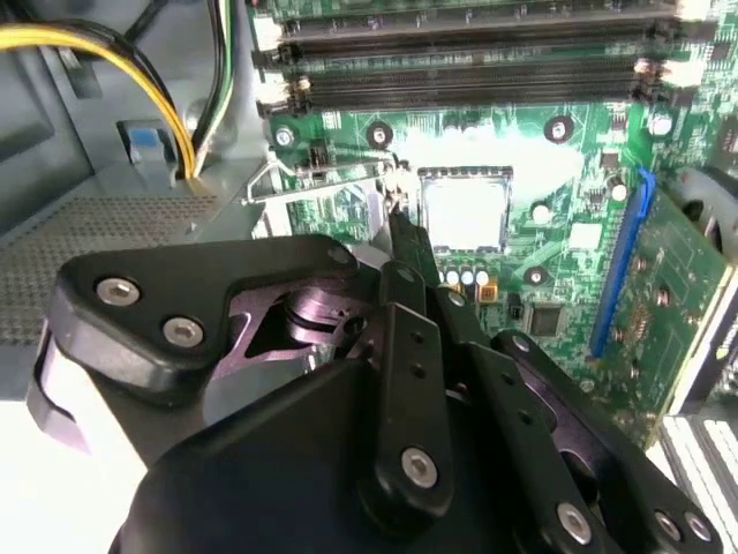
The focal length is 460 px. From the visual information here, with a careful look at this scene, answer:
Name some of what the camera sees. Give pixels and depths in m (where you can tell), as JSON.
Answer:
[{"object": "thin wire lever", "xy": [323, 177]}, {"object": "cpu", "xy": [466, 212], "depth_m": 0.210}]

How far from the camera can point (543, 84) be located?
176mm

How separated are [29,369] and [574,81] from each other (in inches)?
7.92

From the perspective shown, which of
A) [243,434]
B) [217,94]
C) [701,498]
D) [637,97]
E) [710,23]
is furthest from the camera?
[701,498]

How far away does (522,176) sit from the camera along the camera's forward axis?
0.665ft

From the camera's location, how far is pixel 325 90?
0.620 feet

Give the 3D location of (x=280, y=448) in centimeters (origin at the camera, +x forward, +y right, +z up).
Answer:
(6.5, -1.2, -2.5)

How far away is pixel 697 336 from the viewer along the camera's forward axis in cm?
15.2

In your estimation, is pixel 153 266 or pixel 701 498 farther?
pixel 701 498

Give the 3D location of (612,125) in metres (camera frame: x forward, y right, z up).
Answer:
(0.184, 0.099, 0.061)

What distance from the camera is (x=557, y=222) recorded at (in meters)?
0.213

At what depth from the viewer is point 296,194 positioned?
0.658 ft

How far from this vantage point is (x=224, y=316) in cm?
7.9

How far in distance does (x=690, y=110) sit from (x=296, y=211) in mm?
173

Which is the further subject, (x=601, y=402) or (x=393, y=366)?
(x=601, y=402)

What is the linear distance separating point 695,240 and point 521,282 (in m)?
0.089

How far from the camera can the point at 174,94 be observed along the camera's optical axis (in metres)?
0.212

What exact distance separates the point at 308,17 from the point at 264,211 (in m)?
0.080
